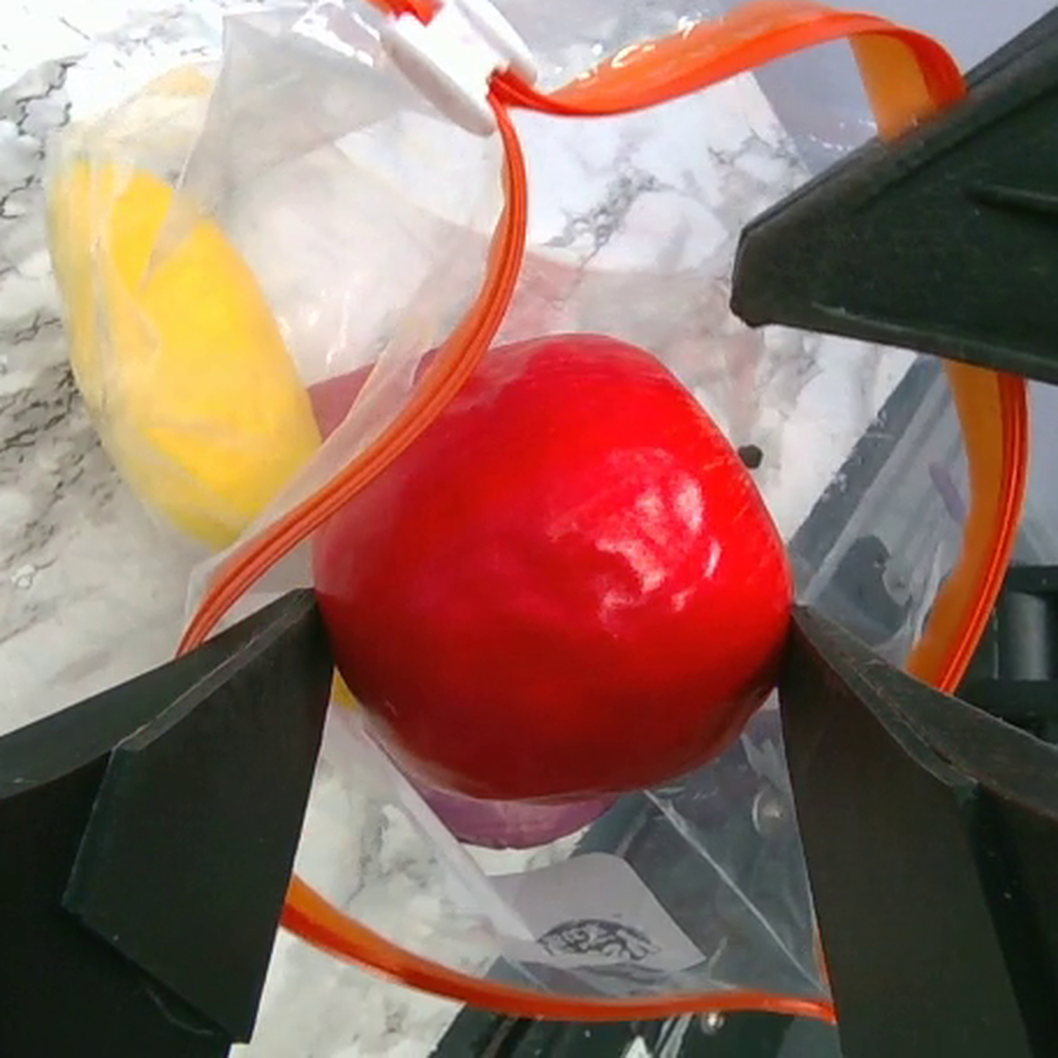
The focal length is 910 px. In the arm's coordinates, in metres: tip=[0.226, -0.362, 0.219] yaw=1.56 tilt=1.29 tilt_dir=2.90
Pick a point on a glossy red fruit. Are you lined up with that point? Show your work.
Glossy red fruit: pixel (547, 572)
Going straight down, the gripper lands at: (548, 627)
Error right in the image ≈ -0.017 m
Error up in the image ≈ 0.001 m
Image right, in the arm's axes = (cos(yaw), sin(yaw)) = (cos(1.56), sin(1.56)) = (0.011, 1.000)
Image up, in the arm's axes = (-sin(yaw), cos(yaw)) = (-1.000, 0.011)
Move = error right × image right + error up × image up = -0.017 × (0.011, 1.000) + 0.001 × (-1.000, 0.011) = (-0.001, -0.017) m
New position = tip + move = (0.226, -0.362) + (-0.001, -0.017) = (0.225, -0.379) m
Length of the move = √((-0.001)² + (-0.017)²) = 0.017 m
Lined up (within 0.02 m)? 0.017 < 0.02, so yes
